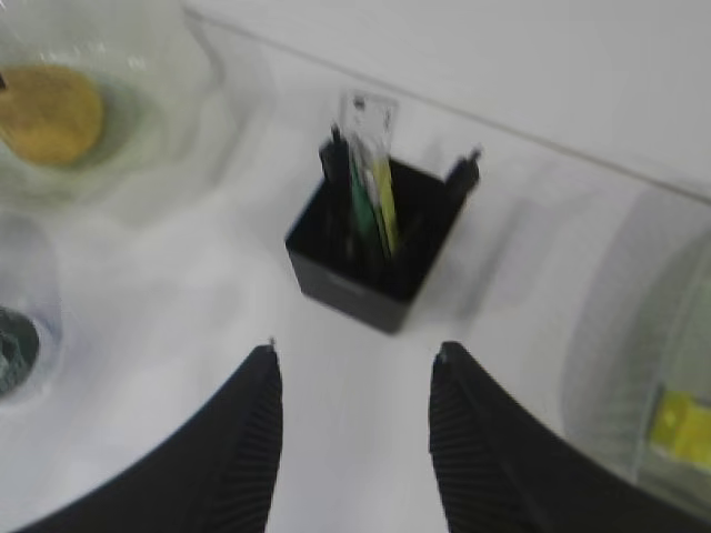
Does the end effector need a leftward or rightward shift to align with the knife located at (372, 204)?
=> right
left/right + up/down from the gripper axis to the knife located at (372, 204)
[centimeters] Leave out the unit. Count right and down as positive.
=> (1.5, 3.2)
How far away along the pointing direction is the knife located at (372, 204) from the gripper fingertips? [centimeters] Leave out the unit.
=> 18.7
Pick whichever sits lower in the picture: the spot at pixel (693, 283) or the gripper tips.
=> the gripper tips
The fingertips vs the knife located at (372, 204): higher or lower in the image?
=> lower
